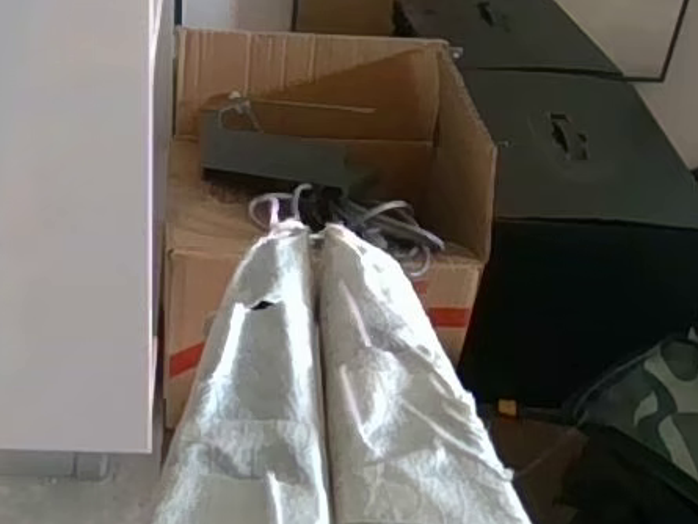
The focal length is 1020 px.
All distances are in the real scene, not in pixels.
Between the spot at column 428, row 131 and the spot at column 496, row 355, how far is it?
around 266 millimetres
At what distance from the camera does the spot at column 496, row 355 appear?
around 1147 millimetres
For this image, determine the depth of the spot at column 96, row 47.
around 681 millimetres
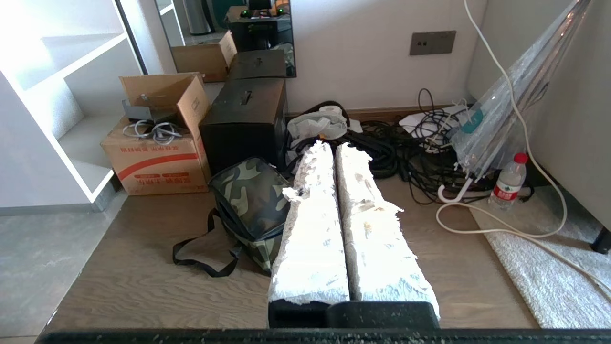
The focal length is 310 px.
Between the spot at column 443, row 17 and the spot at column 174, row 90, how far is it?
around 1065 millimetres
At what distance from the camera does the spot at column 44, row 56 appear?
around 987 millimetres
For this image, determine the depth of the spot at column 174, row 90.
around 1141 millimetres
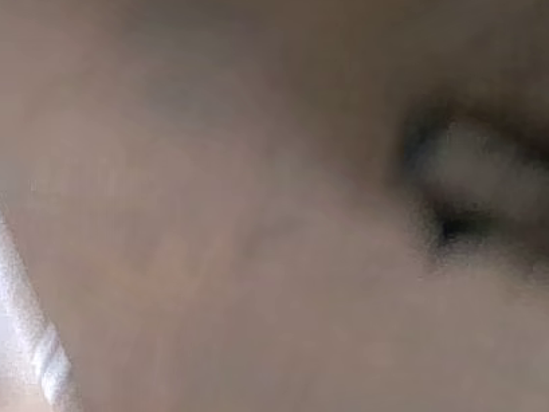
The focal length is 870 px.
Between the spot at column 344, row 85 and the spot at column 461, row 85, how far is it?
around 50 millimetres
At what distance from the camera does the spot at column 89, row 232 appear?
around 496 millimetres
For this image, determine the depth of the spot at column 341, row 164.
around 380 millimetres
